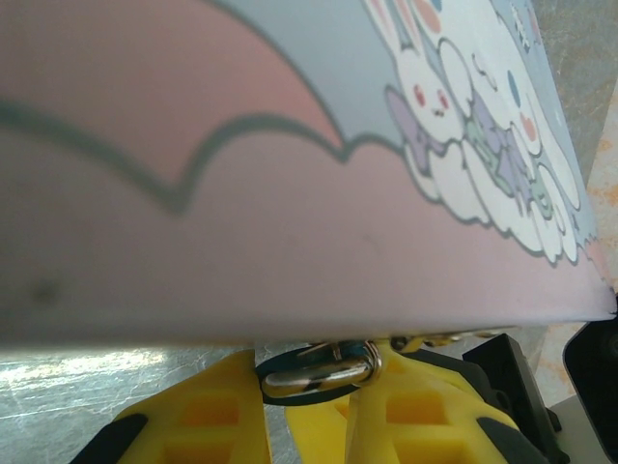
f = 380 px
the spot at pixel column 415, row 392 compared to the spot at pixel column 480, row 371, nearer: The spot at pixel column 415, row 392.
depth of the spot at pixel column 267, row 413: 0.064 metres.
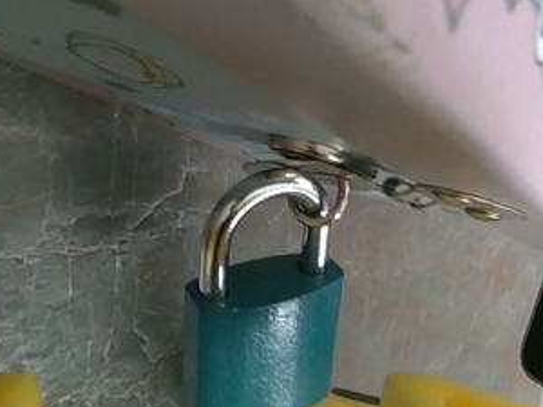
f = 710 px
the spot at pixel column 475, row 368 compared to the spot at pixel column 420, row 398, nearer: The spot at pixel column 420, row 398.
depth of the spot at pixel column 78, row 277: 0.128 metres.
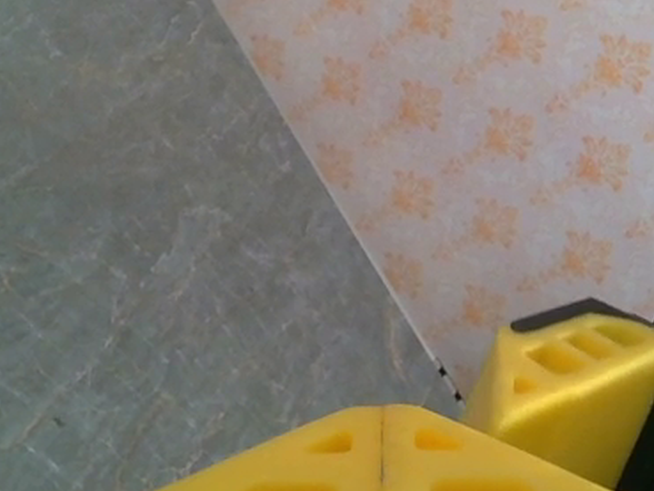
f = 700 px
the spot at pixel column 142, row 289 compared to the spot at pixel column 626, row 78, nearer: The spot at pixel column 142, row 289.
depth of the spot at pixel column 369, row 39: 0.706 metres.
